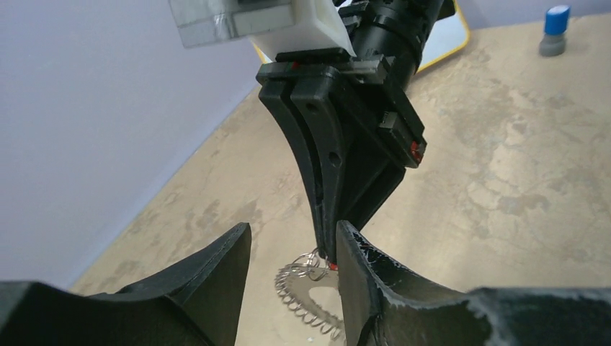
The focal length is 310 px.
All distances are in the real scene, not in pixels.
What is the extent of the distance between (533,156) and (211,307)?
412 mm

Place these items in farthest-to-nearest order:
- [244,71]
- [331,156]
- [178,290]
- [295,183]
[244,71] > [295,183] > [331,156] > [178,290]

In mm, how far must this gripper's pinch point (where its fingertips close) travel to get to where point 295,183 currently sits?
353

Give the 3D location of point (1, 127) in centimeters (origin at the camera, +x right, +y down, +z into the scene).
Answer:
(-48.3, -7.5, 48.1)

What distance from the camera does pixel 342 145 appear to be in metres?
0.162

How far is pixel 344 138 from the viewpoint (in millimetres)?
165

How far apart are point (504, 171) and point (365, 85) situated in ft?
0.984

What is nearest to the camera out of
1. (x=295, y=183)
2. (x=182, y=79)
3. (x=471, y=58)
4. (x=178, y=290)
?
(x=178, y=290)

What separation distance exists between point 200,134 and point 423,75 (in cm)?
51.5

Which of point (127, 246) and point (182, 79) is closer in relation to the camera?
point (127, 246)

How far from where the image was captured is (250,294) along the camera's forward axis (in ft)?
1.287

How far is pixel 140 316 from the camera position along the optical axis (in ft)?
0.161

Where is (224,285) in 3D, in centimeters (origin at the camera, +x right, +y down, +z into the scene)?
(-2.7, 3.4, 9.7)

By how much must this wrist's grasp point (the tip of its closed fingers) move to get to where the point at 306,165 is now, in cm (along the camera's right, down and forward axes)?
(0.6, -3.1, 4.0)

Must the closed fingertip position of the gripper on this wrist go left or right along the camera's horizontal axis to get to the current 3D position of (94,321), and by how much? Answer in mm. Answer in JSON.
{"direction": "left", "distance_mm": 23}

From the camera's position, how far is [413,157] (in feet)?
0.644

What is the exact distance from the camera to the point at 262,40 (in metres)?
0.162

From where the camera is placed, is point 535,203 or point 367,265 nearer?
point 367,265

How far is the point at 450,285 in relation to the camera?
30.9cm

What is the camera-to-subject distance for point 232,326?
4.23 inches

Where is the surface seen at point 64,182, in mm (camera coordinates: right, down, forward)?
(-445, 11, 555)

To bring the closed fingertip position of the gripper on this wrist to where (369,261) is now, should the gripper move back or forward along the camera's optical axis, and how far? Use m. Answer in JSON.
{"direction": "back", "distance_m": 0.055}

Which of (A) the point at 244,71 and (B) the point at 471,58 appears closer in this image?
(B) the point at 471,58

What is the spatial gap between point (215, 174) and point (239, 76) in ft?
1.079

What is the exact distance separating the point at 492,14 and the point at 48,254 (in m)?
0.947

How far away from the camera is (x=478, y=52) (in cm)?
54.5

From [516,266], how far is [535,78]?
11.99 inches
